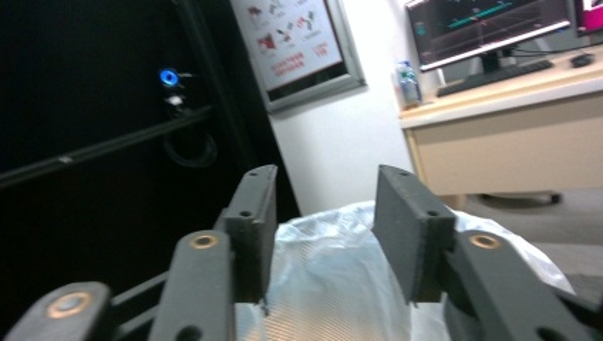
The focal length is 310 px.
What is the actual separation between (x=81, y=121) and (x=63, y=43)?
0.938ft

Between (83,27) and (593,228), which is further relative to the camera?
(593,228)

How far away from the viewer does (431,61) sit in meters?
1.579

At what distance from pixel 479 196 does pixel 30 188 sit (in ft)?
7.188

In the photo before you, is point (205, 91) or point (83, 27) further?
point (205, 91)

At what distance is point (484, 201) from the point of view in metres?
1.834

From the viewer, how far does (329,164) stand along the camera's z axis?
1690 mm

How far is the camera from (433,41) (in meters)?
1.537

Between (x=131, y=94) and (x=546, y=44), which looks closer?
(x=131, y=94)

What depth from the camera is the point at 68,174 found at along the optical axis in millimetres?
1100

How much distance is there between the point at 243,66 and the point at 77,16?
66.8 cm

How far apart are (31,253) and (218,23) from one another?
118.8cm

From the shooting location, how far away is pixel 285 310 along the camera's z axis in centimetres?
28.0

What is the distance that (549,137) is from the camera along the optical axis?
109.2cm

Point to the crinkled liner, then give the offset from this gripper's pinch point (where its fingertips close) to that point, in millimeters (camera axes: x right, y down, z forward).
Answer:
[334,277], offset (22, 88, 165)

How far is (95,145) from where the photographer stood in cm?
115.1

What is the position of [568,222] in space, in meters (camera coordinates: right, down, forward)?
(1.244, 0.237, 1.421)

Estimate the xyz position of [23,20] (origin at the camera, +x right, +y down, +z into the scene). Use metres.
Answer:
(-0.931, -0.508, 1.035)
